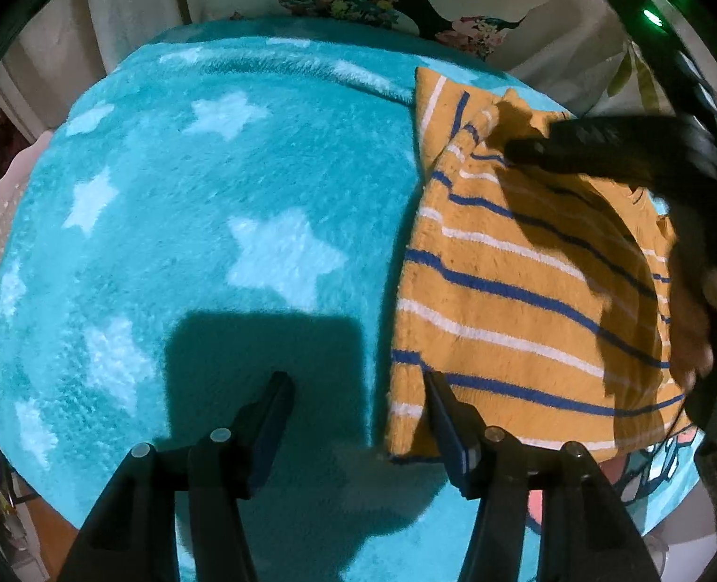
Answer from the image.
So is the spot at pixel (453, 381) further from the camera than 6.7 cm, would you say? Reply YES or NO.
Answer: YES.
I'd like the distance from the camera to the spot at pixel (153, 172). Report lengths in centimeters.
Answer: 13.8 cm.
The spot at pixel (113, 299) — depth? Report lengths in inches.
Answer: 4.6 in.
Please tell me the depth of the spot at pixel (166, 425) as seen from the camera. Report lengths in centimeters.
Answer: 10.7 cm.
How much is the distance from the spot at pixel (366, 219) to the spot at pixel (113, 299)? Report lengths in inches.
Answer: 5.8 in.
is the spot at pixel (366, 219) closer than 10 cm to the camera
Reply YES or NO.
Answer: NO.
